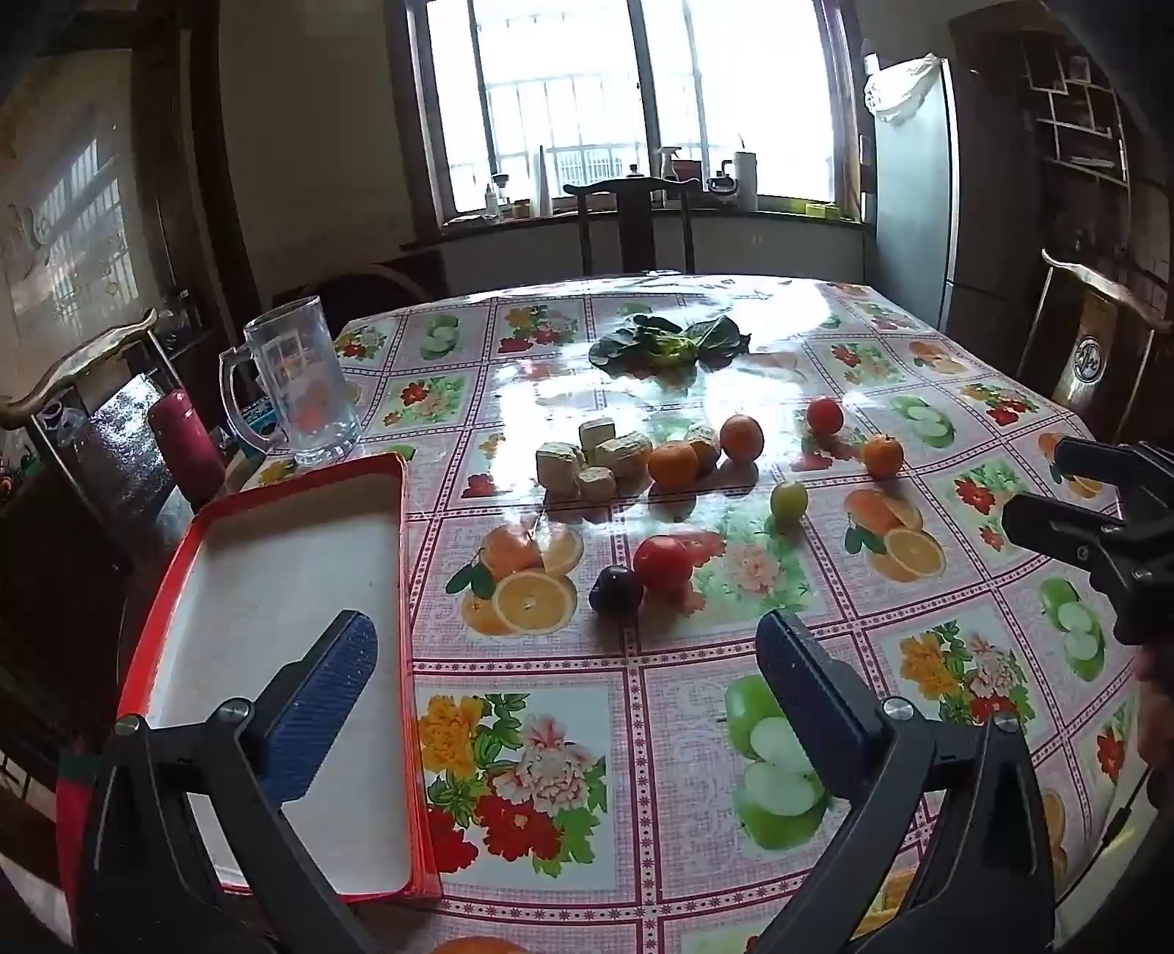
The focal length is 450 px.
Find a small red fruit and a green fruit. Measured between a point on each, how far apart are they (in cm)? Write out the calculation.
Small red fruit: pixel (662, 564), depth ≈ 22.6 cm
Green fruit: pixel (789, 498), depth ≈ 26.2 cm
Gap across the image ≈ 9.8 cm
Depth gap = 26.2 - 22.6 = 3.6 cm
Total distance = √(gap across the image² + depth gap²) = √(9.8² + 3.6²) = 10.4 cm
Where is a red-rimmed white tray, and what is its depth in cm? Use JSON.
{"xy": [266, 564], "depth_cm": 28.4}
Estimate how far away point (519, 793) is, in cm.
15.9
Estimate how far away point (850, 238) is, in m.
1.381
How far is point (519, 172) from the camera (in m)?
1.506
